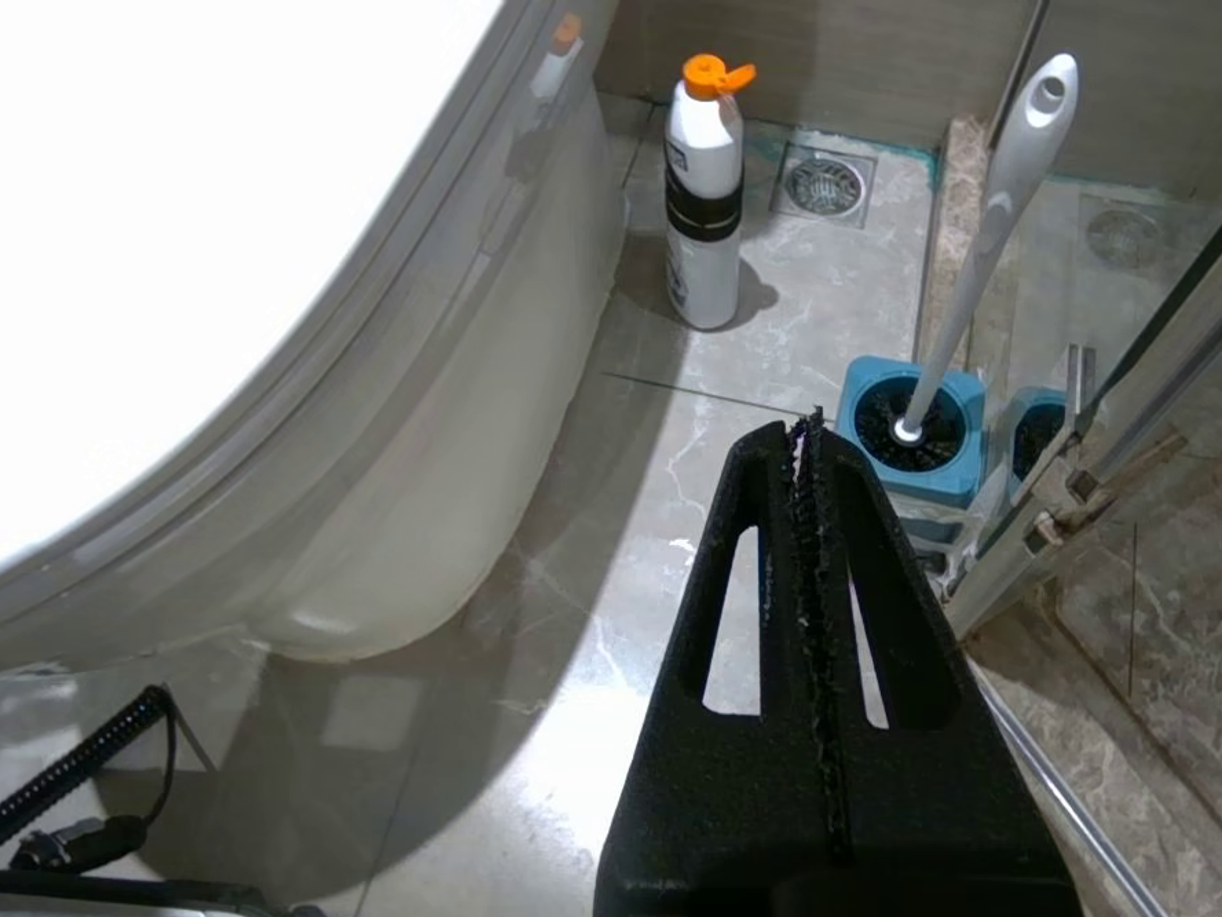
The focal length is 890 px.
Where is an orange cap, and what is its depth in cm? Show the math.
Pixel: (706, 77)
Edges: (684, 76), (754, 76)
Apparent span = 754 − 684 = 70 px
Actual span ≈ 4.9 cm
Depth = focal length × actual span ÷ apparent span = 890 × 4.9 ÷ 70 = 62.3 cm
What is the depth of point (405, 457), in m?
0.523
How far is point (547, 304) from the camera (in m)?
0.688
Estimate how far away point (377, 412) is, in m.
0.412
